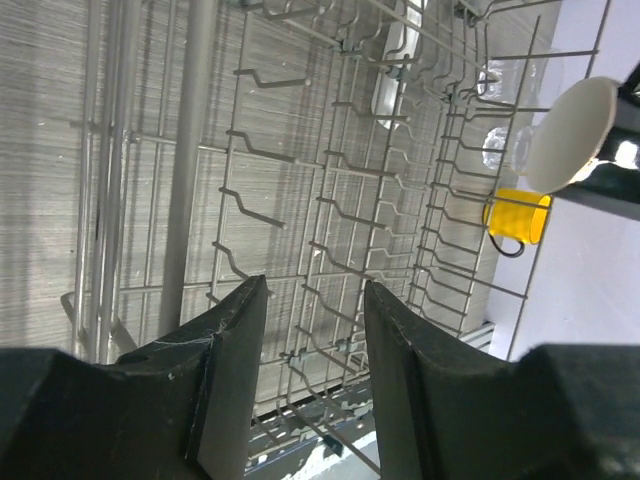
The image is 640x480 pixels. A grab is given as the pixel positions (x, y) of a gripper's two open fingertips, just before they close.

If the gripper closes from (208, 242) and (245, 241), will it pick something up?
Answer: No

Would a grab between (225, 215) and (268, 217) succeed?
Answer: No

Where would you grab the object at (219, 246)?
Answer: [[200, 270], [245, 270]]

